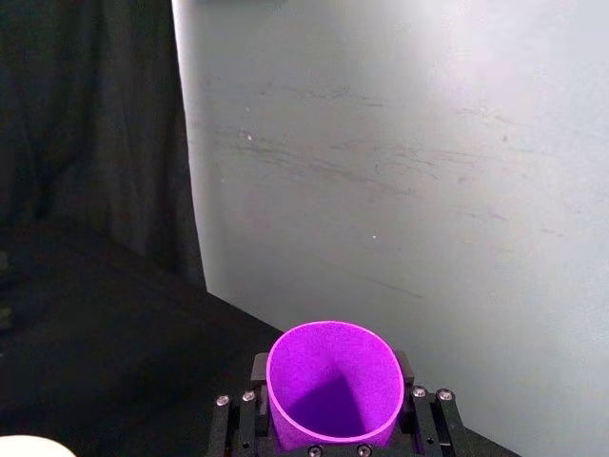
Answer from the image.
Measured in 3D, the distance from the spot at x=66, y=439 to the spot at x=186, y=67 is 775 millimeters.
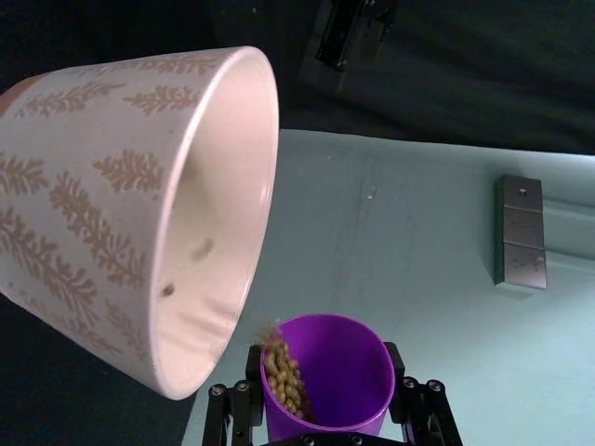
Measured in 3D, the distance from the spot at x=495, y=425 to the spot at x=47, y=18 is 828 millimeters.
